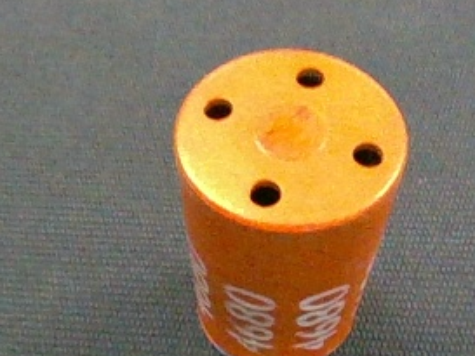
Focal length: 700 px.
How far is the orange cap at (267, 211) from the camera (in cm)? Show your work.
Real size: about 4.2 cm
Opposite edges: (186, 223), (395, 193)
Apparent size = sqrt((395 - 186)^2 + (223 - 193)^2) = 211 px
Depth = focal length * real size / apparent size = 700 * 4.2 / 211 = 13.9 cm
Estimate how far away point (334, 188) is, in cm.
13.4
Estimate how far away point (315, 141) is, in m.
0.140
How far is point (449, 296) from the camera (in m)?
0.205
